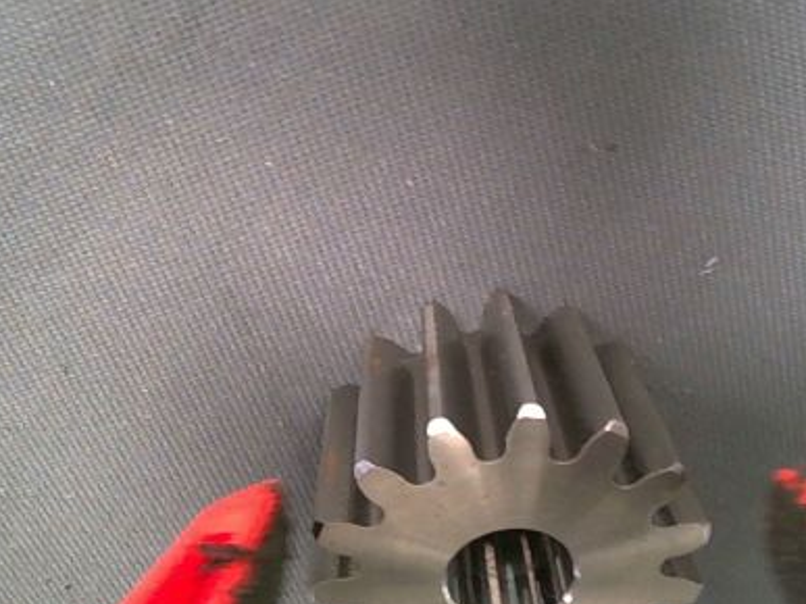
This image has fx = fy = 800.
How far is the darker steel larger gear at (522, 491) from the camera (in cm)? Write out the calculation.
Physical size: about 4.4 cm
Edges: (315, 589), (666, 425)
Size in pixels = sqrt((666 - 315)^2 + (589 - 425)^2) = 387 px
Depth = focal length * physical size / size in pixels = 800 * 4.4 / 387 = 9.1 cm
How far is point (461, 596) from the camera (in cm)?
9.4
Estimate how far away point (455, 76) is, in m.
0.101
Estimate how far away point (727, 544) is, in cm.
13.6
